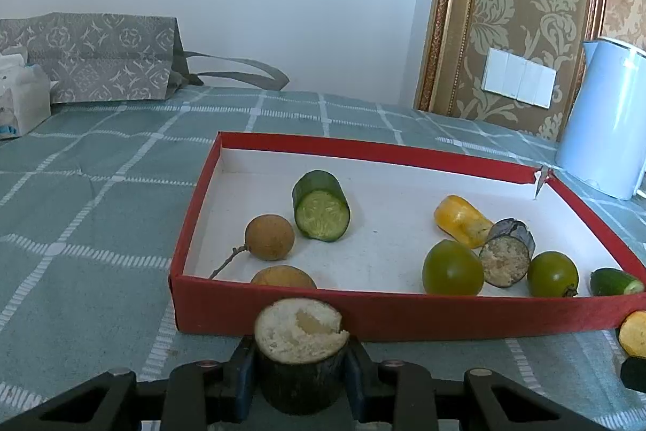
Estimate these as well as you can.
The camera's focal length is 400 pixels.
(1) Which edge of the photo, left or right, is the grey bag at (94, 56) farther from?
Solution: right
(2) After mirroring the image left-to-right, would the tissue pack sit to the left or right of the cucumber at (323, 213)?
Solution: right
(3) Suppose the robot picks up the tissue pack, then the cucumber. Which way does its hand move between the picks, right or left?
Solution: right
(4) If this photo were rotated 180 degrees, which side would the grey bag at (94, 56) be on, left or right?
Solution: right
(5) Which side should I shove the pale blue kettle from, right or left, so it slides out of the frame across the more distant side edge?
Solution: right
